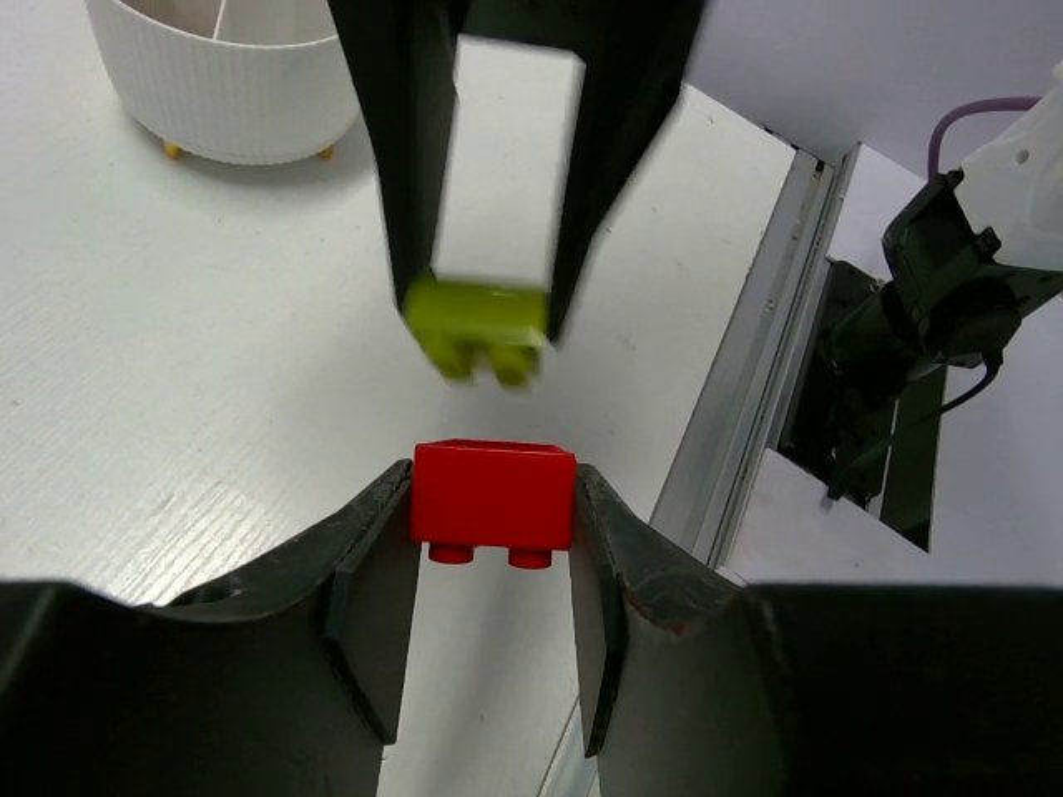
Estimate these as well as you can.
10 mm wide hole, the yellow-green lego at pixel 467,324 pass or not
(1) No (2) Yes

(1) No

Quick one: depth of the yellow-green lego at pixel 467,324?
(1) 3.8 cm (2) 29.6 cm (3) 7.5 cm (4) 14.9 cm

(4) 14.9 cm

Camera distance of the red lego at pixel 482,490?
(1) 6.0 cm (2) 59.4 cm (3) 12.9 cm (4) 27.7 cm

(3) 12.9 cm

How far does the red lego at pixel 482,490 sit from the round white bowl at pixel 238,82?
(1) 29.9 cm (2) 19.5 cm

(1) 29.9 cm

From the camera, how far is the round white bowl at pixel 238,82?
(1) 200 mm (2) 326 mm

(2) 326 mm

